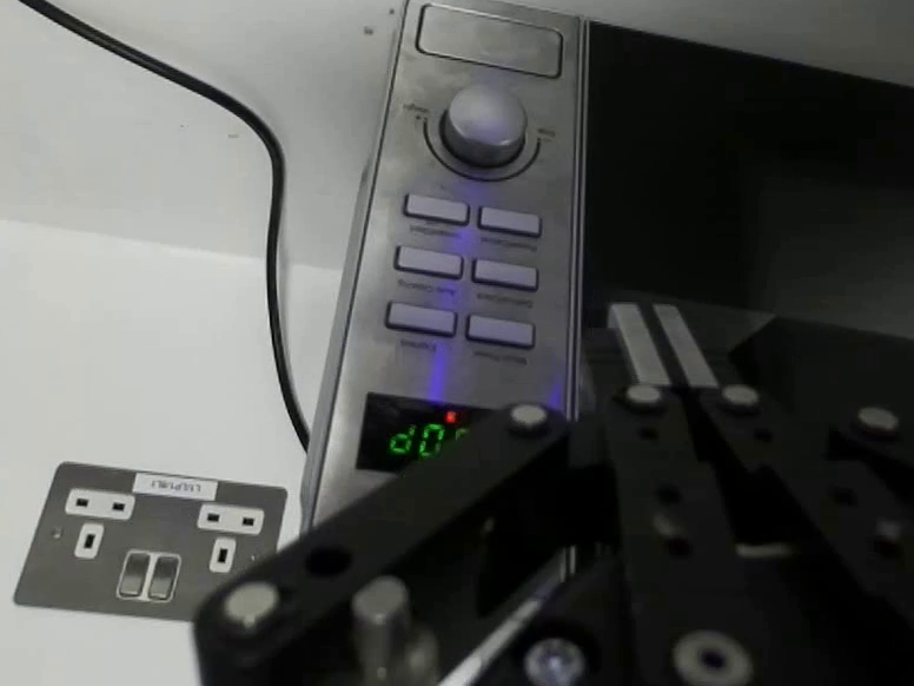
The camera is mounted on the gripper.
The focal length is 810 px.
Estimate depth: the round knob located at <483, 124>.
296 mm, roughly.

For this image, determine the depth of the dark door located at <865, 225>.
The depth is 327 mm.

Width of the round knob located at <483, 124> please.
Approximately 32 mm.

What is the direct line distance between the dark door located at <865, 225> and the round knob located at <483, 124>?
Estimated: 162 mm.

